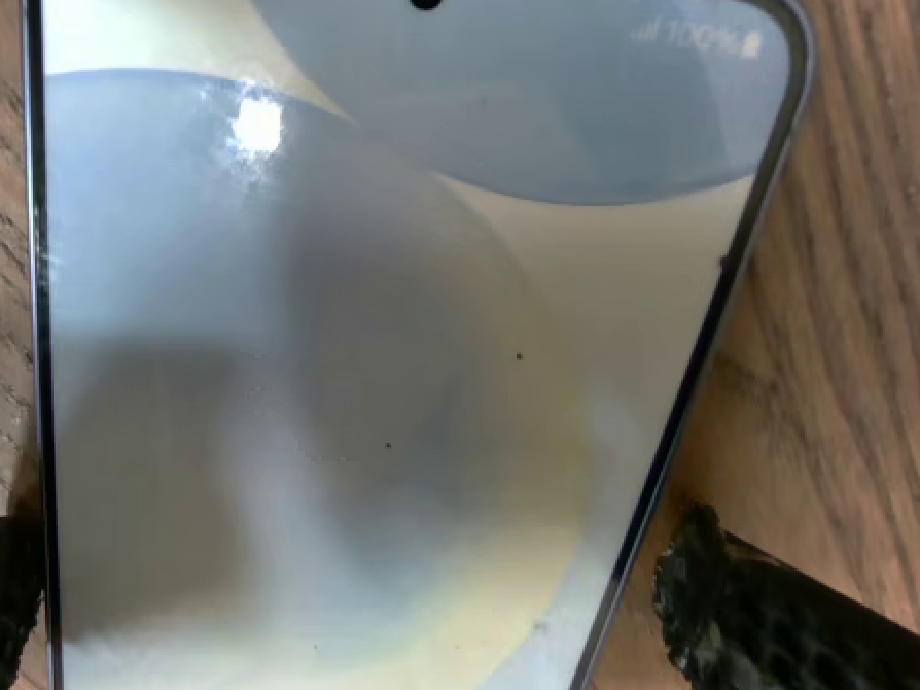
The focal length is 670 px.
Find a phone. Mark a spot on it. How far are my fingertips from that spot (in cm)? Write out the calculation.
Where the fingertips would meet: at (355, 556), depth ≈ 9.5 cm
Phone: at (404, 161), depth ≈ 7.6 cm
Ahead = object depth − fingertip depth = 7.6 − 9.5 = -1.9 cm
Right of the fingertips ≈ 0.6 cm
Down from the fingertips ≈ -5.2 cm
Total distance = √(ahead² + right² + down²) = √((-1.9)² + 0.6² + (-5.2)²) = 5.6 cm
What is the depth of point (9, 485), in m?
0.095
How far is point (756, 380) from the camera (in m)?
0.087
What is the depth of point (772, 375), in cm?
8.7
